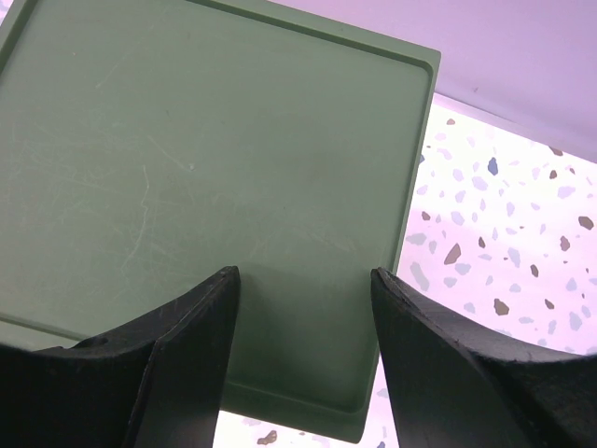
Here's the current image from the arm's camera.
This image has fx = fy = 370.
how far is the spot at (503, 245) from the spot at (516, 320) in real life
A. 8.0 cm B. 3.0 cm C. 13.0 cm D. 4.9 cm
A. 8.0 cm
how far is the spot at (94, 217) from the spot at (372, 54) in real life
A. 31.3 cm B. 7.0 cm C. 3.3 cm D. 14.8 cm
D. 14.8 cm
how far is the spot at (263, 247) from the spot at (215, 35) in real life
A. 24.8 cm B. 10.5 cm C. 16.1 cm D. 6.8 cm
B. 10.5 cm
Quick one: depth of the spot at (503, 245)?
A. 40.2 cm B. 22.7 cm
A. 40.2 cm
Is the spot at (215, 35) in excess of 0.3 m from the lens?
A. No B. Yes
A. No
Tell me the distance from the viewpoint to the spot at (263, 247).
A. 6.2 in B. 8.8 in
A. 6.2 in
